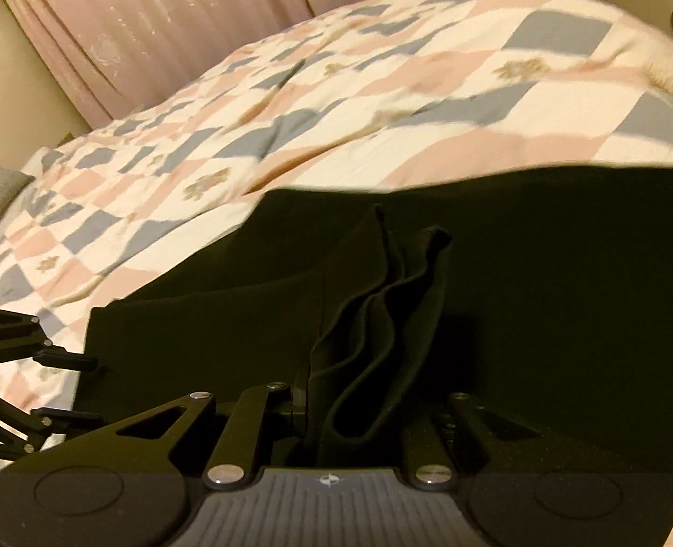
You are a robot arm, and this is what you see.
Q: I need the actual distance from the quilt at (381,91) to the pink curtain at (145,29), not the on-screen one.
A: Roughly 176.9 centimetres
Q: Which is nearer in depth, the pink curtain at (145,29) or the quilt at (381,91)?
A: The quilt
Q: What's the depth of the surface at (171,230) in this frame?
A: Roughly 43.8 centimetres
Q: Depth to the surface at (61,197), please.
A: Roughly 80.2 centimetres
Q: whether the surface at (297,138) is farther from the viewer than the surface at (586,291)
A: Yes
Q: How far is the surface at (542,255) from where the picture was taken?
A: Roughly 16.3 centimetres
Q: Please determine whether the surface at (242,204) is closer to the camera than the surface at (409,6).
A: Yes
